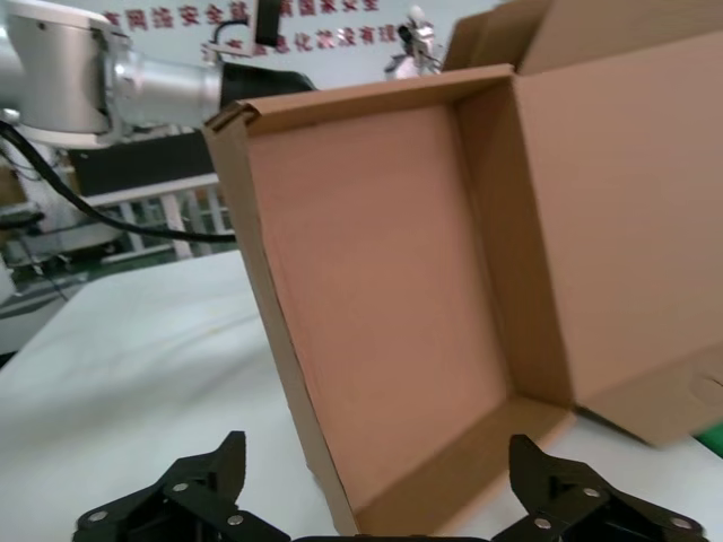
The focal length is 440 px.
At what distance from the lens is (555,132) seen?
296 millimetres

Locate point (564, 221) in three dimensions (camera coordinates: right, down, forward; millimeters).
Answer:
(138, -36, 305)

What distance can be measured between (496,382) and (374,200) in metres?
0.169

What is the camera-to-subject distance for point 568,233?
30.6 centimetres

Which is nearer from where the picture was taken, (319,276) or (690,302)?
(319,276)

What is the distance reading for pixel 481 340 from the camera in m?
0.330

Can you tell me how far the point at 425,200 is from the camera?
0.305 metres

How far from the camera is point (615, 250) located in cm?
32.2

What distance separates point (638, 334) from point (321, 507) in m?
0.262

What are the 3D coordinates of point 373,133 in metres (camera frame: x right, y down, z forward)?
(0.006, -0.089, 0.281)

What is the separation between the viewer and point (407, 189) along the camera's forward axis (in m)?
0.296

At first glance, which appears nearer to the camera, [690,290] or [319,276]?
[319,276]

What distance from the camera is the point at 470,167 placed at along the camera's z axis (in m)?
0.327

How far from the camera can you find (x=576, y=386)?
12.34 inches

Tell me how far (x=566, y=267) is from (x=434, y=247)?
0.306 feet

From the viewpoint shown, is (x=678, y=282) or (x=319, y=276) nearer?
(x=319, y=276)

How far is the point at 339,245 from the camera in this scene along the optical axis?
265 millimetres

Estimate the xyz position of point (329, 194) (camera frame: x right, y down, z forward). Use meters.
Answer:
(-0.020, -0.047, 0.262)

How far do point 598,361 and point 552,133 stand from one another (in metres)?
0.166

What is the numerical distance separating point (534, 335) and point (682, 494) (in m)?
0.123

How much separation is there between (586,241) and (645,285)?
0.220 ft
